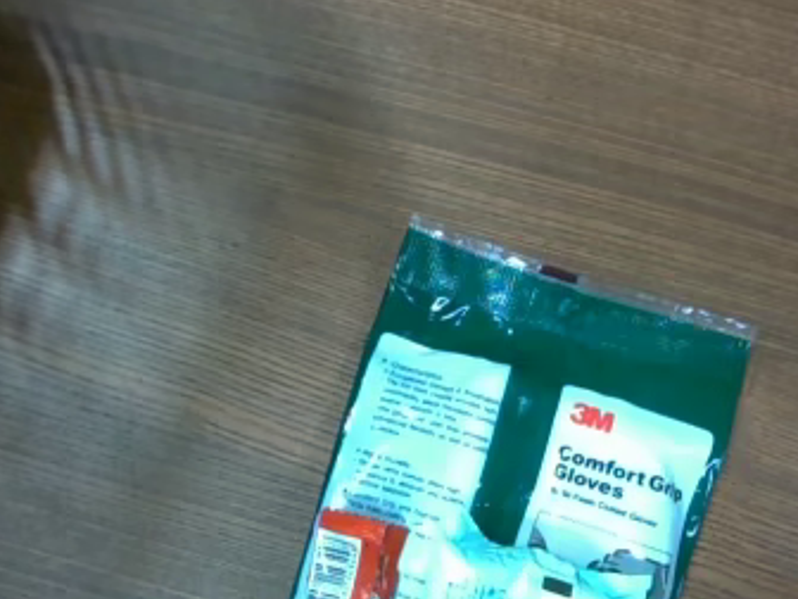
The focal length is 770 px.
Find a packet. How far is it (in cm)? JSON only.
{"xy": [537, 426], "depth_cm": 28.2}
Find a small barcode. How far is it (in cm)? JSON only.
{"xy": [338, 550], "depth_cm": 26.3}
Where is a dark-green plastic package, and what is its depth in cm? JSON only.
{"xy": [480, 303], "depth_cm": 29.7}
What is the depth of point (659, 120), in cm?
31.8
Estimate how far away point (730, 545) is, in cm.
29.0
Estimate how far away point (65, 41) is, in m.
0.316
